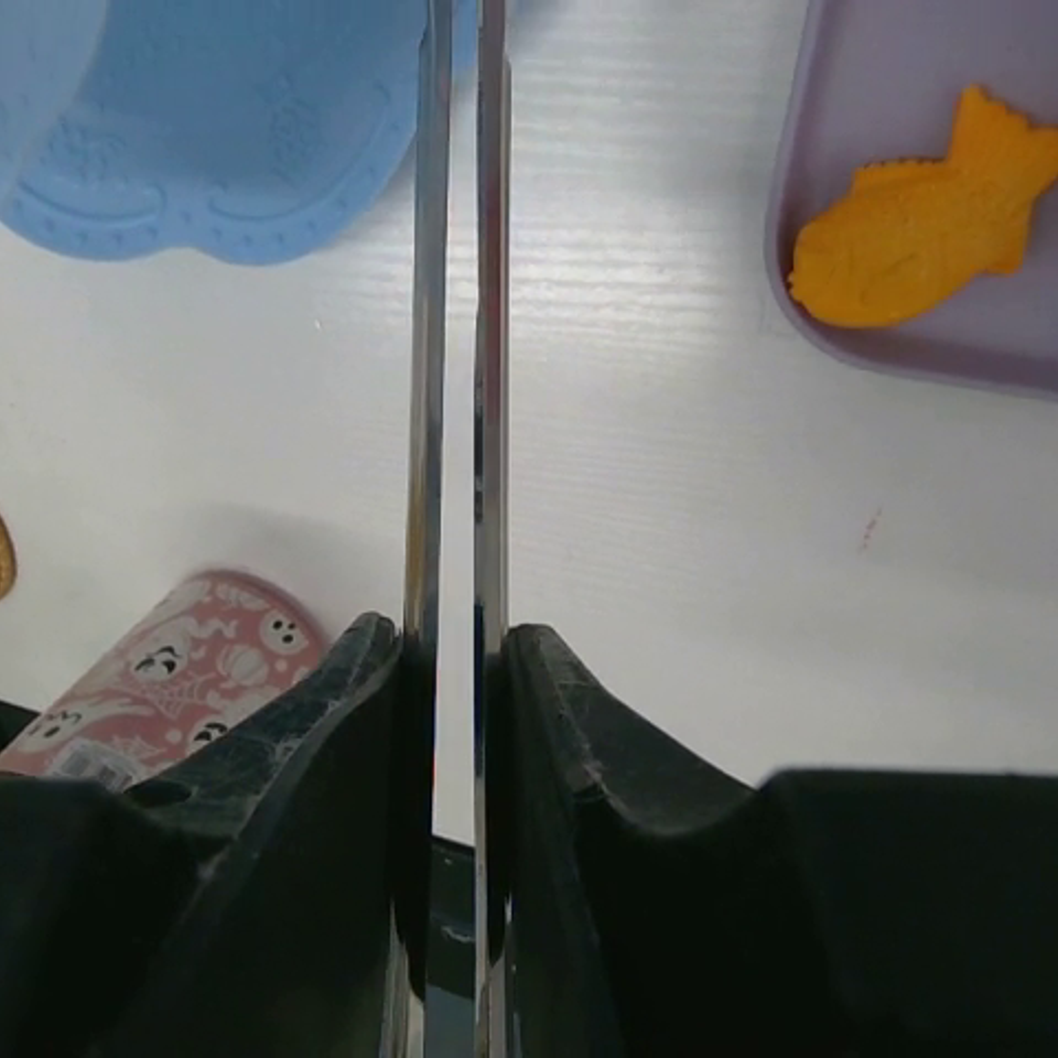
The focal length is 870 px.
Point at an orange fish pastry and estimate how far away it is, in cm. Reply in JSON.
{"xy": [920, 230], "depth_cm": 18.9}
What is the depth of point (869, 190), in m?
0.192
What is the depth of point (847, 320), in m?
0.203
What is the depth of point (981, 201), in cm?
18.5
